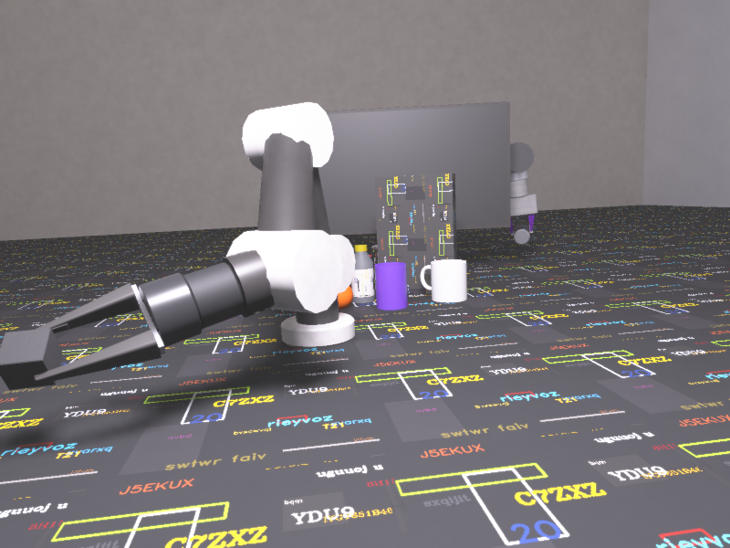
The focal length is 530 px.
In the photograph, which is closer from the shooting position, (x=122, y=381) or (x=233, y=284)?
(x=233, y=284)

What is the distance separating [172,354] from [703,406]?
79.6cm

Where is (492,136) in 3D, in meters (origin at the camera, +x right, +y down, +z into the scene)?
(0.378, -0.408, 1.582)

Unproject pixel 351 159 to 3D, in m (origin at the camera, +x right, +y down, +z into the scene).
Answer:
(-0.040, -0.344, 1.599)

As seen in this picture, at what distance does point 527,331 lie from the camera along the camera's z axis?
3.199ft

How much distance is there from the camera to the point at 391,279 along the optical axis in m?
1.185

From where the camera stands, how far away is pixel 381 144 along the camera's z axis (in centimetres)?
159.1

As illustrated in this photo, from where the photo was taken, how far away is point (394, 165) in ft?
5.249

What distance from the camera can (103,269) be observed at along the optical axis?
7.082 ft

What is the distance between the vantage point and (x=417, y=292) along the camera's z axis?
1366 mm

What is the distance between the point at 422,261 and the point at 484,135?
1.613ft

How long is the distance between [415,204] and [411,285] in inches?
8.16

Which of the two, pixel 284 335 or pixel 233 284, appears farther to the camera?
pixel 284 335

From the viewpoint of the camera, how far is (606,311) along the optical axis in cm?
108.8

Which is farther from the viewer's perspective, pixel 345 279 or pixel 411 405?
pixel 345 279

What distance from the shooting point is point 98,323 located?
47.28 inches

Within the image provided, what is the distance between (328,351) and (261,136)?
1.223 feet
